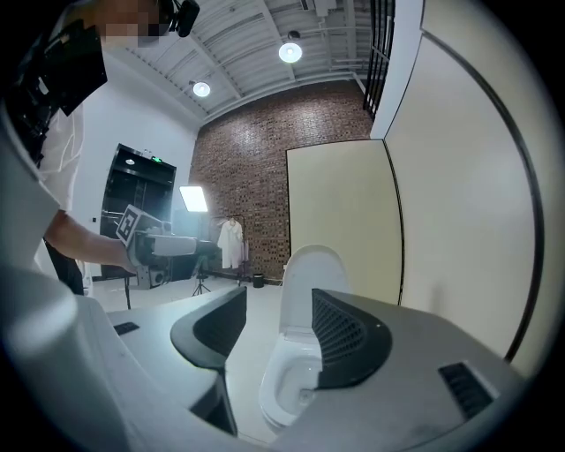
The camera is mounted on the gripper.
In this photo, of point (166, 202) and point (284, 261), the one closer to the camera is point (284, 261).
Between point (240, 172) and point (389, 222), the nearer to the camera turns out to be point (389, 222).
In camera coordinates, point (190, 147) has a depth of 12.4 feet.
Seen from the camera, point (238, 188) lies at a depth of 10.0 feet.
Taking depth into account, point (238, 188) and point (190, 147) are 9.5 feet apart.
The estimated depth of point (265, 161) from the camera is 9.5 feet.
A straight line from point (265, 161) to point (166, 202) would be 10.0 feet long.
